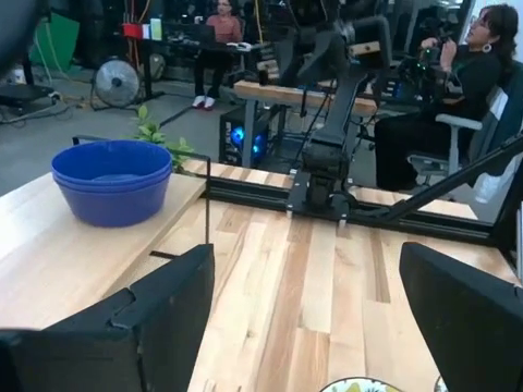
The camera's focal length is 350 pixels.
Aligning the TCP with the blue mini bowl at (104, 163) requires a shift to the left.
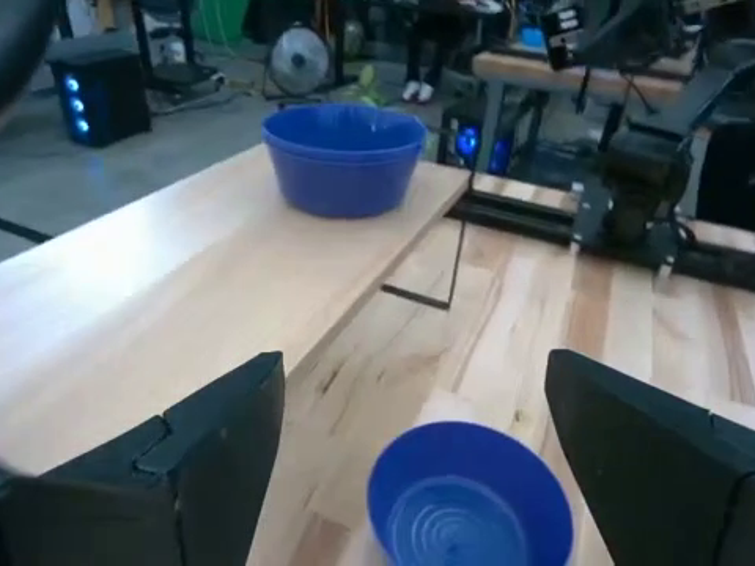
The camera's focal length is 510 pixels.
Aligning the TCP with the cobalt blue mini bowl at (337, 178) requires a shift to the left.
